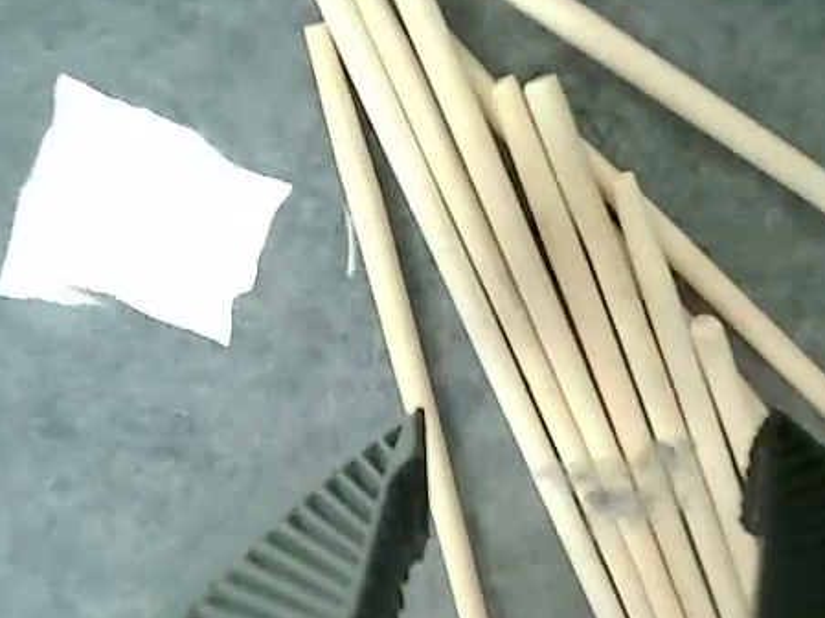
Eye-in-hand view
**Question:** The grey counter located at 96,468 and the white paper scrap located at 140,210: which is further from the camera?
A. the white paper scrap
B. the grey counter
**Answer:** B.

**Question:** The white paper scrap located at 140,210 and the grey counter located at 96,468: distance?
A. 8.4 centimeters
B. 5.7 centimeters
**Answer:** B.

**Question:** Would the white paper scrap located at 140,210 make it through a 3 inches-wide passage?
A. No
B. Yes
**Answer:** B.

